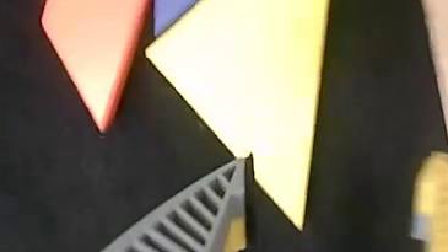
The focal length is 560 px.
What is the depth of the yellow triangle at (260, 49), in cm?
15.5
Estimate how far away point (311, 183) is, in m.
0.17
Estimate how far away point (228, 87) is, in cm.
15.7
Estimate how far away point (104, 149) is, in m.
0.17
